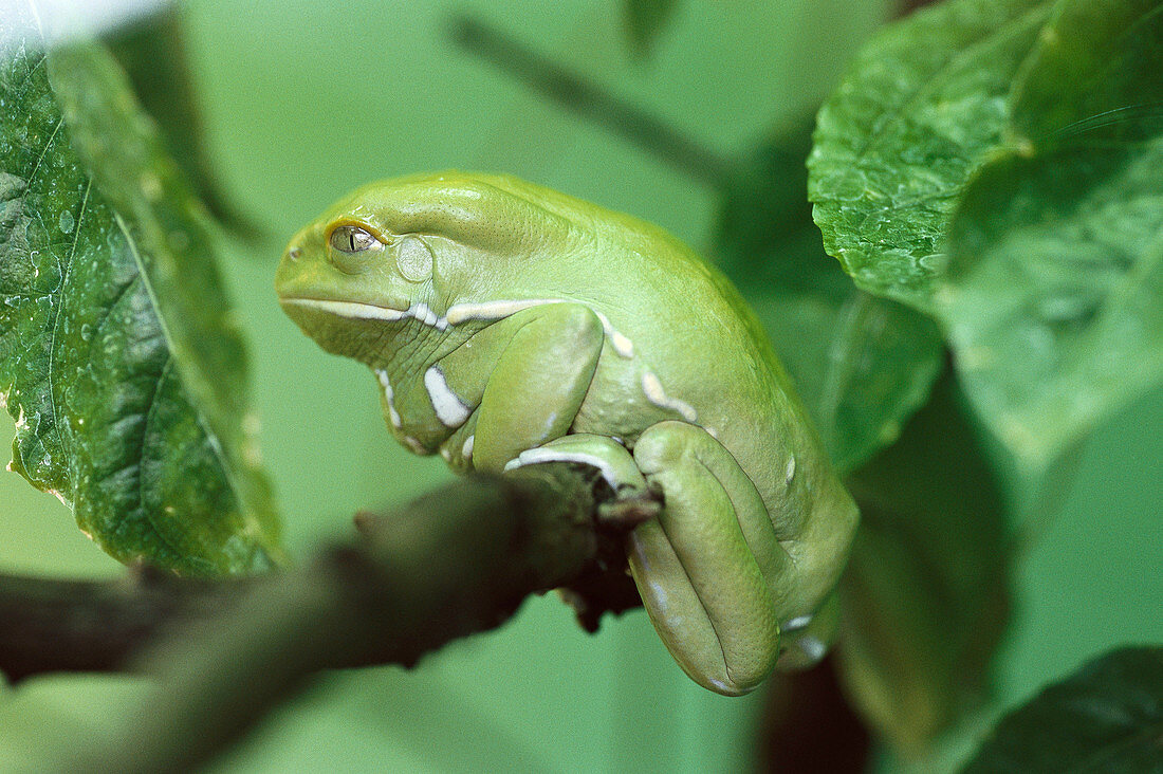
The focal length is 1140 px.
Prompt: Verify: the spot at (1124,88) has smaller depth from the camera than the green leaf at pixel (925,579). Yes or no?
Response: yes

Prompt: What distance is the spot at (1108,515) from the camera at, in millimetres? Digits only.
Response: 179

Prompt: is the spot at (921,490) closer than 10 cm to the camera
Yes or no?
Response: no

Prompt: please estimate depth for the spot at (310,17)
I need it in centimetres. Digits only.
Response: 18.7

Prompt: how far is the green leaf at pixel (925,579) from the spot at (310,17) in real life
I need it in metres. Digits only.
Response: 0.130

